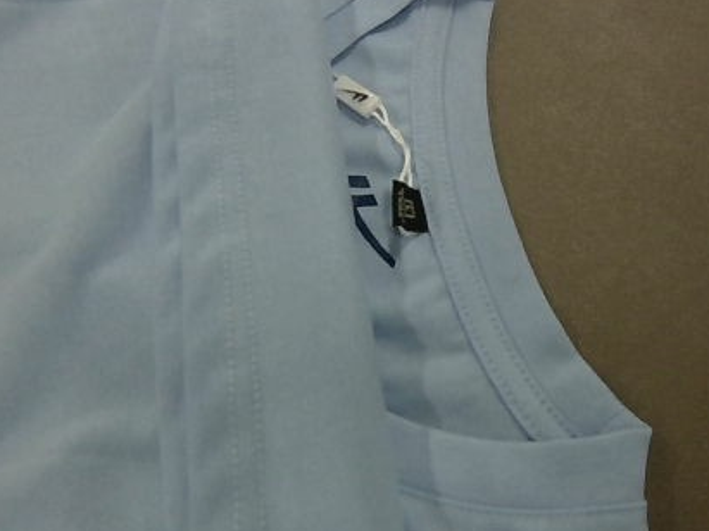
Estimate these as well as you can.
I need to know which of pixel [249, 371] and pixel [559, 518] is farther from the camera.
Answer: pixel [249, 371]
How far is pixel [25, 280] from where the picture was taken? Measure in inches.
Answer: 10.0
Does pixel [100, 312] or pixel [23, 104] sit farther from the camera?
Answer: pixel [23, 104]
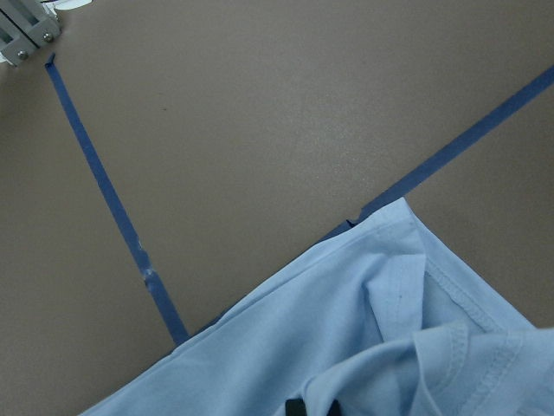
I need to know which of pixel [461, 22] and pixel [315, 360] is farther from the camera.
Answer: pixel [461, 22]
How far is pixel [244, 305] from where the picture was taken? Measure in inches.
Answer: 9.5
Does pixel [455, 260] or pixel [454, 68] sit farther from the camera?
Answer: pixel [454, 68]
